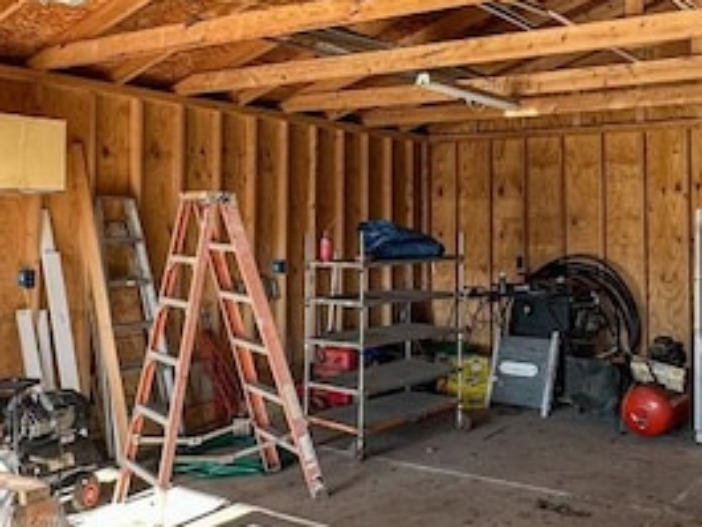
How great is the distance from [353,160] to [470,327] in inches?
78.2

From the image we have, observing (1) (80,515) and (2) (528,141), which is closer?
(1) (80,515)

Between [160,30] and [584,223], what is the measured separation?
4814 millimetres

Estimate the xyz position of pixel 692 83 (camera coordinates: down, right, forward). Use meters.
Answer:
(-1.42, 2.67, 6.50)

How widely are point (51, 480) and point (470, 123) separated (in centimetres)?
537

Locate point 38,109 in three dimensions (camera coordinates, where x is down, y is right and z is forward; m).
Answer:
(-1.02, -2.05, 5.52)

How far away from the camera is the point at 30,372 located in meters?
5.40

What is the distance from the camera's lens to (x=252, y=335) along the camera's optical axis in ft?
21.9

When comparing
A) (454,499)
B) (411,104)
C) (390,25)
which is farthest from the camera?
(411,104)

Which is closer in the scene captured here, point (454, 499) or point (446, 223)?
point (454, 499)

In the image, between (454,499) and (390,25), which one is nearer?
(454,499)

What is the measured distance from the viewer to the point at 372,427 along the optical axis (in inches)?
234

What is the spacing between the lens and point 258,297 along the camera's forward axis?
491 cm

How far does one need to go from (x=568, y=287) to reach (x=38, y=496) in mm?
6006

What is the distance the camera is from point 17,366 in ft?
17.8

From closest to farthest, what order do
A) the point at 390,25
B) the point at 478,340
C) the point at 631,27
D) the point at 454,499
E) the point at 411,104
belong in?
the point at 631,27
the point at 454,499
the point at 390,25
the point at 411,104
the point at 478,340

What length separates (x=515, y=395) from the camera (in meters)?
7.42

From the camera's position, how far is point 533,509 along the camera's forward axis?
4778 millimetres

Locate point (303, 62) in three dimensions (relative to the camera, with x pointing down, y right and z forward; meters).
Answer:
(-1.29, -0.30, 5.30)

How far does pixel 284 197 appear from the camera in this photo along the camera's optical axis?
23.7 feet

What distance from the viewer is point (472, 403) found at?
7554 millimetres

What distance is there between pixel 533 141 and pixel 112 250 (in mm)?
4254

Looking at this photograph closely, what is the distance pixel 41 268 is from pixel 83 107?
1.15 m
